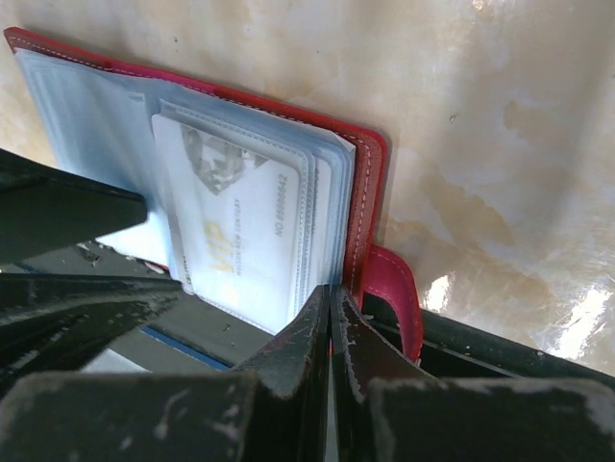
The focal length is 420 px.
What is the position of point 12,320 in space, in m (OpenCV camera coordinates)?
(-0.078, 0.024, 0.116)

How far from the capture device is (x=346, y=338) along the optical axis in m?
0.093

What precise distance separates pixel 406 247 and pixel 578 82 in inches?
2.59

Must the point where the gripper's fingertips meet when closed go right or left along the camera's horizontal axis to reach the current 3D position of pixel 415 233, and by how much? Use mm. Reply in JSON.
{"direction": "right", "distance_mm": 25}

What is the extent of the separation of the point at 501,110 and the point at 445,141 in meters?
0.016

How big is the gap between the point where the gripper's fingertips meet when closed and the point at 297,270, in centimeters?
1.4

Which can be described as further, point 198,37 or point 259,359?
point 198,37

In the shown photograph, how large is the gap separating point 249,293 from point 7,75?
0.489 ft

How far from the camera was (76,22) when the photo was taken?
0.503ft

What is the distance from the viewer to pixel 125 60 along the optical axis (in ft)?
0.495

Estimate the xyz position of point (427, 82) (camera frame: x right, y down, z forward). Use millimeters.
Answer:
(29, -36, 99)

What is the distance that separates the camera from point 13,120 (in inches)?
8.61

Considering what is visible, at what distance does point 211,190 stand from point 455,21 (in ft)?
0.300

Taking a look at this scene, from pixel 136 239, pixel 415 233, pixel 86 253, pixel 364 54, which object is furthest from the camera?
pixel 86 253

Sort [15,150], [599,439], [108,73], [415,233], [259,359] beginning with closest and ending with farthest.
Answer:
1. [599,439]
2. [259,359]
3. [415,233]
4. [108,73]
5. [15,150]

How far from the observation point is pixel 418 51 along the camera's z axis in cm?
9.6

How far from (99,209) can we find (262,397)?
15.4 centimetres

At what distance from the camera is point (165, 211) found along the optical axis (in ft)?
0.554

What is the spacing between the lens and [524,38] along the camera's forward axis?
8.3cm

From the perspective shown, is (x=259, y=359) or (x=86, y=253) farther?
(x=86, y=253)

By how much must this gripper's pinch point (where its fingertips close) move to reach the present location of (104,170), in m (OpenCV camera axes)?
(-0.092, -0.046, 0.030)

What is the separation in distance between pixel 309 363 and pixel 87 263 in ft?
0.768

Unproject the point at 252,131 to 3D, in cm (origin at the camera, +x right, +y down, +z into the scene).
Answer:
(-1.6, -2.9, 12.1)

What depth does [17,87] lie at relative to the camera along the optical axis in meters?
0.199

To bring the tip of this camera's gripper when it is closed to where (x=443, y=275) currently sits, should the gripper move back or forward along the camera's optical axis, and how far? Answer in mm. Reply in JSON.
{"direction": "back", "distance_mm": 20}

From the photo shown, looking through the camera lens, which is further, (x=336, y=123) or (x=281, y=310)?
(x=281, y=310)

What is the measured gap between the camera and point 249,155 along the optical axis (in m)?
0.127
